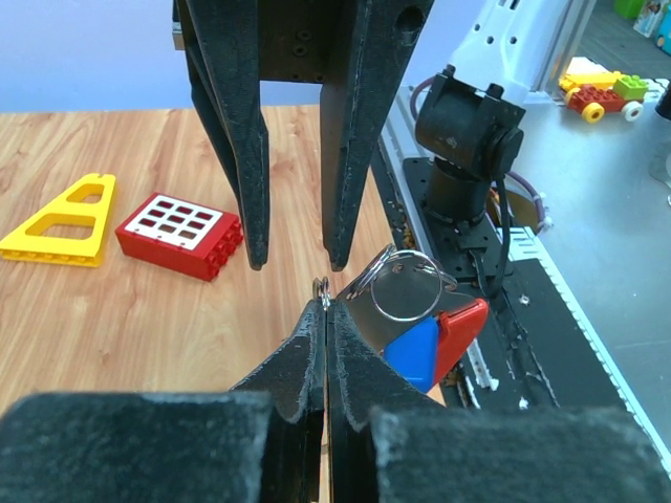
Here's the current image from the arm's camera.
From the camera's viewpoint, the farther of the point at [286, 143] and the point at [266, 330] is the point at [286, 143].
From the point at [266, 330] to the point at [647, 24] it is 160.9 inches.
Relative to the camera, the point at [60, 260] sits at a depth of 16.6 inches.
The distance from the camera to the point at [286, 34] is 6.2 inches.
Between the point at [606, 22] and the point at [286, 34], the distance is 167.3 inches.
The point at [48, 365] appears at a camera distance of 13.8 inches.
